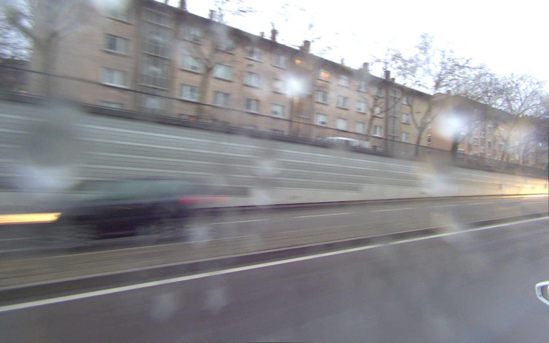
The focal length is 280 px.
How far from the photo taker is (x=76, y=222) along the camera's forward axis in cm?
565

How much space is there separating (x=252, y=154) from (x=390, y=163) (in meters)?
11.1

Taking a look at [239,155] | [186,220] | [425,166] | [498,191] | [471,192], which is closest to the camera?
[186,220]

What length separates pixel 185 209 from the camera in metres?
6.66

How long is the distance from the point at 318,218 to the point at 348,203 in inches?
85.8

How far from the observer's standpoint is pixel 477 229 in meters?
7.77

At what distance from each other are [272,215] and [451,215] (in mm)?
8707

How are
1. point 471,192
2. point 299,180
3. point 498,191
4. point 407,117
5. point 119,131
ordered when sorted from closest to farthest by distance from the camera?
1. point 119,131
2. point 299,180
3. point 471,192
4. point 498,191
5. point 407,117

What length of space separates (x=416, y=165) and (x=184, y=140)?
17724mm

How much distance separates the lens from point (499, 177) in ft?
95.3

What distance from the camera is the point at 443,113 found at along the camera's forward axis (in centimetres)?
5143

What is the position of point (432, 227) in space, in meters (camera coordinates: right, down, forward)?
(4.04, 1.35, 7.29)

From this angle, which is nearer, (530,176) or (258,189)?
(258,189)

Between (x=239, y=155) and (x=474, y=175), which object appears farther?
(x=474, y=175)

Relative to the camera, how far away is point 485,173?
27544 mm

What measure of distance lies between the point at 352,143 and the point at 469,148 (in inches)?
1826

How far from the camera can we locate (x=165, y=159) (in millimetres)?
12632

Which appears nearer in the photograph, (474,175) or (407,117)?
(474,175)

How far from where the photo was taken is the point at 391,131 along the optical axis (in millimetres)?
41478

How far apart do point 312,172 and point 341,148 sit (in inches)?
110

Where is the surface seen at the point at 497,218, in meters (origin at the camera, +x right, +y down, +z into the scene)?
(7.08, 1.38, 9.03)

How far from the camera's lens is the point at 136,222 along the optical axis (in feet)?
19.9

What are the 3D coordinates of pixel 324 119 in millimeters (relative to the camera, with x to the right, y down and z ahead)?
(5975, -6562, 35393)
